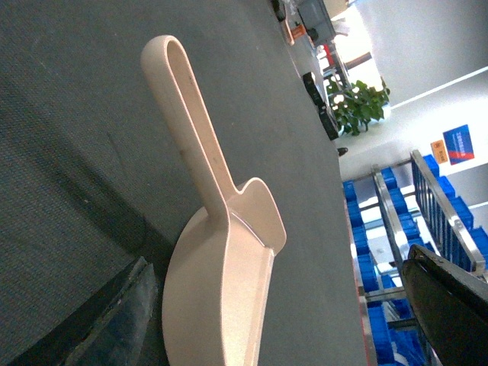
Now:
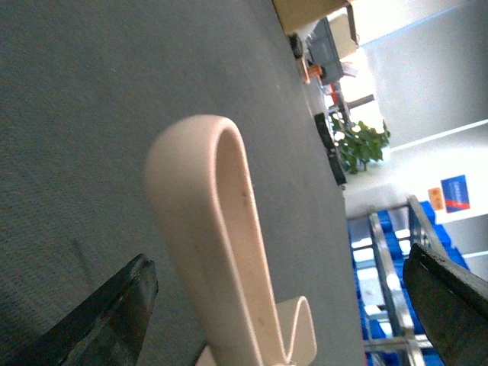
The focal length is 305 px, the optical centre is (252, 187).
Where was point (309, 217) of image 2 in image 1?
[294, 159]
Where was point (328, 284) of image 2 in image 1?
[314, 215]
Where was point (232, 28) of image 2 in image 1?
out of view
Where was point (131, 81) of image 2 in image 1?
[129, 41]
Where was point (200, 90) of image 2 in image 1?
hidden
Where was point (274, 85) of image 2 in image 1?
[252, 45]
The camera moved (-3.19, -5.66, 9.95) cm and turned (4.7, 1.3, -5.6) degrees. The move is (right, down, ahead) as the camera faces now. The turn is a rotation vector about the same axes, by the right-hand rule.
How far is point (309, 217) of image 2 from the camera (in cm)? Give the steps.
Match in image 1: (294, 159)
Lens distortion: small
Corrected for the turn = (294, 159) rotated by (-4.7, -1.3, 5.6) degrees = (288, 188)
Disparity in y = 188 − 217 = -29 px
Pixels from centre = 188 − 187 = 1 px
Depth = (focal length × move down − pixels from centre × move ahead) ÷ disparity = (305 × (-5.66) − 1 × 9.95) ÷ (-29) = (-1726.3 − 9.95) ÷ (-29) = -1736.25 ÷ (-29) = 59.9 cm
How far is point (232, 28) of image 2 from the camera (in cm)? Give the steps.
Match in image 1: out of view, so can't triangulate
Estimated depth ≈ 46.1 cm
